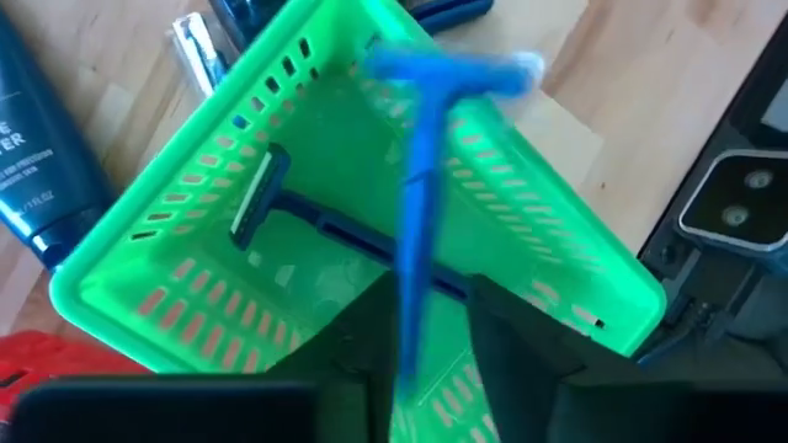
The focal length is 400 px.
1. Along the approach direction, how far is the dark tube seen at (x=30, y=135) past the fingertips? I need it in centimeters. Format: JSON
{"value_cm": 2.8}
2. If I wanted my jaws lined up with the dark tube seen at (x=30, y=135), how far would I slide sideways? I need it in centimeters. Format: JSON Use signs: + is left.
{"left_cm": 12.4}
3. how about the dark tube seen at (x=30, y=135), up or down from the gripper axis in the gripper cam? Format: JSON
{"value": "up"}
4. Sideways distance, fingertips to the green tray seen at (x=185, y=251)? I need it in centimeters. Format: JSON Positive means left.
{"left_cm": 8.8}
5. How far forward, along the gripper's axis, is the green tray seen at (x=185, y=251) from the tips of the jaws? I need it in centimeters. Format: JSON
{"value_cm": 3.8}
